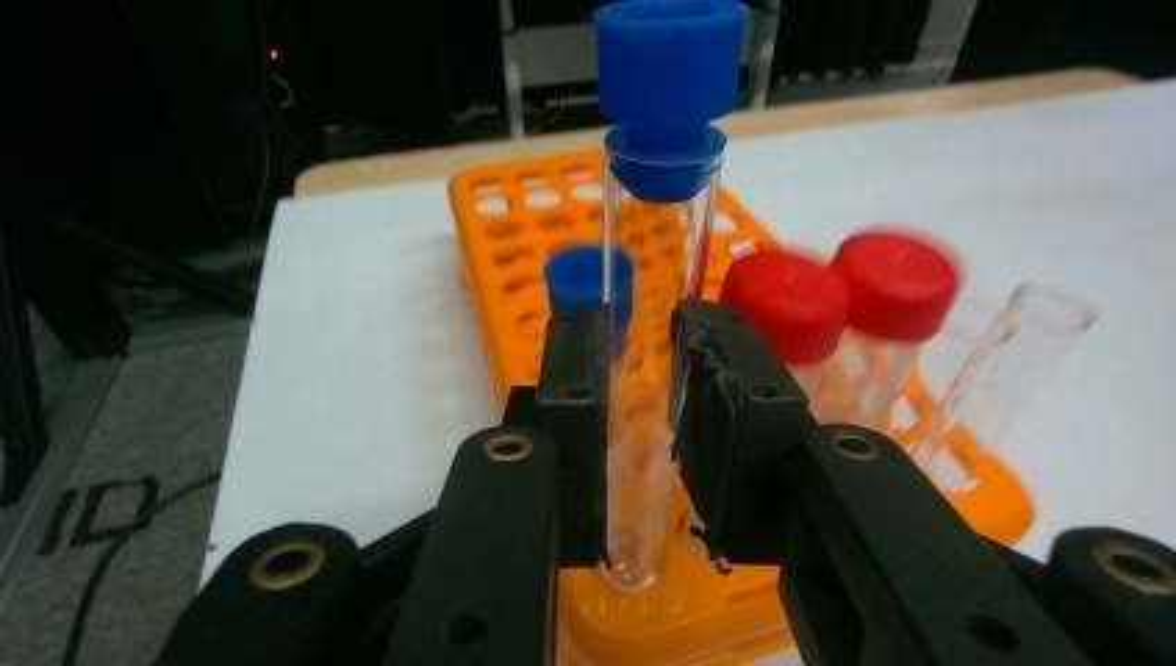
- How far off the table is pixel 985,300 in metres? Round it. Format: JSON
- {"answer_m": 0.00}
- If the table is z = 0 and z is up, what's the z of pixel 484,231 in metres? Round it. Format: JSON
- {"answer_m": 0.05}
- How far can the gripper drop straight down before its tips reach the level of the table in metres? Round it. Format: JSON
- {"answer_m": 0.10}
